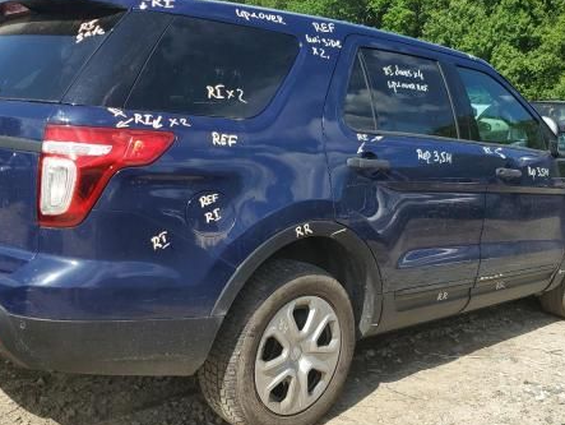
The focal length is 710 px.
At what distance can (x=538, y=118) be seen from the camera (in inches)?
191

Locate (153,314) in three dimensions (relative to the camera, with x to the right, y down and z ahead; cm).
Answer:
(-48, 38, 265)

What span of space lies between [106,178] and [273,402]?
128 centimetres

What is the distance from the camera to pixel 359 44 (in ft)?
11.6

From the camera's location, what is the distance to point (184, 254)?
267 cm

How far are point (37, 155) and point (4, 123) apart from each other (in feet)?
0.81

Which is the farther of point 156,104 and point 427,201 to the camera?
point 427,201

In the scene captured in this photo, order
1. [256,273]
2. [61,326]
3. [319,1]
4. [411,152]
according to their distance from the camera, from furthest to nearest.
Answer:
[319,1] → [411,152] → [256,273] → [61,326]

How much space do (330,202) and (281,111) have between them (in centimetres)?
46

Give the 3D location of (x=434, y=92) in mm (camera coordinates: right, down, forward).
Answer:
(845, -666, 3974)

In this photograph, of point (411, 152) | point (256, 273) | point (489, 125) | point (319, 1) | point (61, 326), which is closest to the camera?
point (61, 326)

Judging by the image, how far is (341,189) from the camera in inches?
126

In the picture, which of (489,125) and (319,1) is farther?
(319,1)

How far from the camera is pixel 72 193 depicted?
2476 millimetres

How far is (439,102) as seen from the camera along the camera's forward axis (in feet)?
13.1

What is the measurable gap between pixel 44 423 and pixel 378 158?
2.00m

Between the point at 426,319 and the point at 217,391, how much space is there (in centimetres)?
141

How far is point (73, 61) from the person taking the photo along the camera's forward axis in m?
2.74

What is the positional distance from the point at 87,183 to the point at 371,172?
1.41 meters

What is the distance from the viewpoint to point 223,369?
2930mm

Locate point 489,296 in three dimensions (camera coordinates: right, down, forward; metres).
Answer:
(1.26, 0.51, 4.31)

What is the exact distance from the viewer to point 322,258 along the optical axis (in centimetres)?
342

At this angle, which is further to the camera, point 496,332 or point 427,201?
point 496,332
